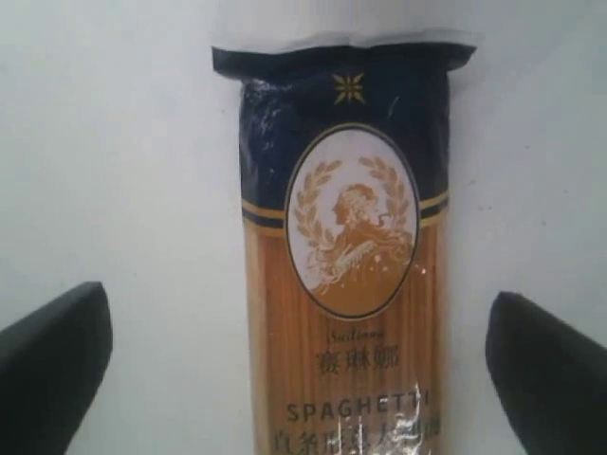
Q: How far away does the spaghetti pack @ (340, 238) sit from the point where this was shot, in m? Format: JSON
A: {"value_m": 0.181}
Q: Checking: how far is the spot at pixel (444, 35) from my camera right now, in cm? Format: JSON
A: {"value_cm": 20.6}
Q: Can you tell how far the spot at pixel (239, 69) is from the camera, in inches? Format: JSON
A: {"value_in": 7.4}
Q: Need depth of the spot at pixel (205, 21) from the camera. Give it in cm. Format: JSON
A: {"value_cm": 20.6}
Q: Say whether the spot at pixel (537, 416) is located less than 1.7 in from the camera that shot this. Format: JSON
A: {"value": false}
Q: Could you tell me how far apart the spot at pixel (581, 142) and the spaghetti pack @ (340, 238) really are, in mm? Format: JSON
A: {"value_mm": 124}
